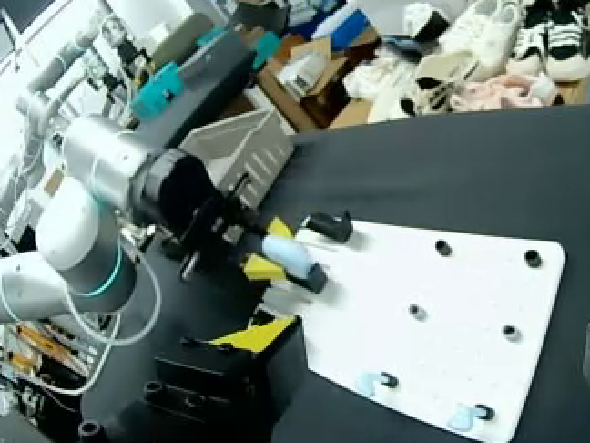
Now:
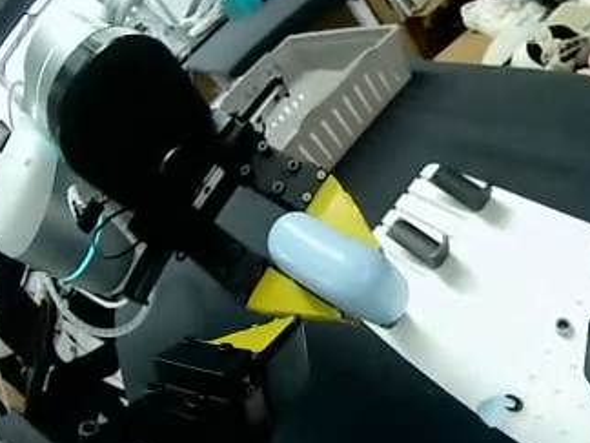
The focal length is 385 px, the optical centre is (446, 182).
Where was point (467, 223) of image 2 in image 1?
[337, 253]
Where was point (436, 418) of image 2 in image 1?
[338, 410]
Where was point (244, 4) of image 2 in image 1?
[152, 106]
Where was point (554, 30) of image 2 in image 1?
[420, 82]
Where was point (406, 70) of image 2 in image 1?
[290, 144]
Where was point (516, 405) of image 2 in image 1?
[390, 381]
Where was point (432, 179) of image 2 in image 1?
[309, 226]
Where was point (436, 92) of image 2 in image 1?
[313, 157]
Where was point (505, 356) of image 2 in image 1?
[378, 346]
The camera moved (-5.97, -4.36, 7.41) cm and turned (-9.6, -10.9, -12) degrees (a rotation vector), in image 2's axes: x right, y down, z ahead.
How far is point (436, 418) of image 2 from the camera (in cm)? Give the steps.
Match in image 1: (338, 410)
Lens distortion: too large to triangulate
Depth by eye ≈ 23.5 cm
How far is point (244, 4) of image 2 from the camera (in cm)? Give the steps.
Match in image 1: (152, 106)
Lens distortion: too large to triangulate
Depth by eye ≈ 172.0 cm
